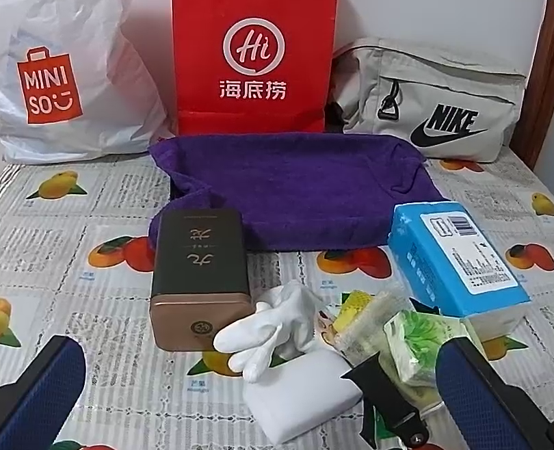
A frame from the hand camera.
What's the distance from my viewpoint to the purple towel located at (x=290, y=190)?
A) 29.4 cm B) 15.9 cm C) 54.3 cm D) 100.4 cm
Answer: C
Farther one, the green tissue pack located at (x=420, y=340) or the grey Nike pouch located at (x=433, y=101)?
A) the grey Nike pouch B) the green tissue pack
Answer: A
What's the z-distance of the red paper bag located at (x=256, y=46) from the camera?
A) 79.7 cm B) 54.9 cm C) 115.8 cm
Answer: B
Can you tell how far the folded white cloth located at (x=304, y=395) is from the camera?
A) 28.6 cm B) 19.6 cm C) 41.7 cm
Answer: A
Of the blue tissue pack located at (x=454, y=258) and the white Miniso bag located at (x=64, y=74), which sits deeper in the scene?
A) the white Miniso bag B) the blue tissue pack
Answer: A
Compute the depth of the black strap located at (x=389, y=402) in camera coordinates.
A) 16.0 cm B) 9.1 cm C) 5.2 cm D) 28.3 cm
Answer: D
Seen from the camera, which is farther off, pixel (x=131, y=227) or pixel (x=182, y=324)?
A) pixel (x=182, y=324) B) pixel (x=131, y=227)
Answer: B
